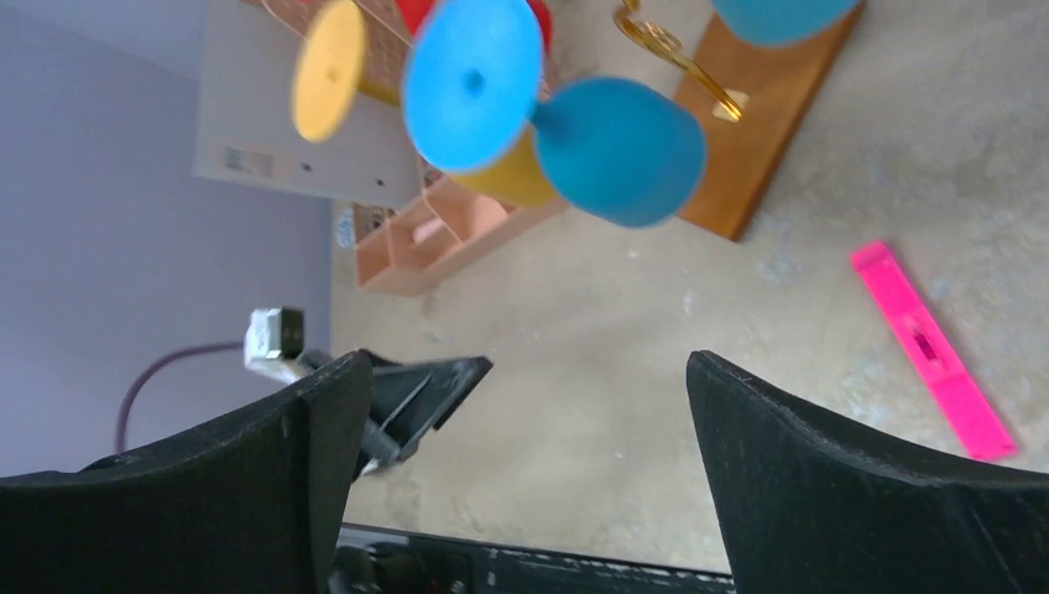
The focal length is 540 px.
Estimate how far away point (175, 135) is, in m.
0.840
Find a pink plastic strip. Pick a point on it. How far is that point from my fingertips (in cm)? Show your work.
Where the fingertips would meet: pixel (528, 360), depth: about 15.0 cm
Pink plastic strip: pixel (977, 426), depth: about 34.3 cm
Ahead = object depth - fingertip depth = 34.3 - 15.0 = 19.3 cm
Right of the fingertips: about 28.8 cm
Down from the fingertips: about 6.3 cm
Straight-line distance = sqrt(ahead^2 + right^2 + down^2) = sqrt(19.3^2 + 28.8^2 + 6.3^2) = 35.2 cm
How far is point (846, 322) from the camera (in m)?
0.407
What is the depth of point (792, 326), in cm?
43.2
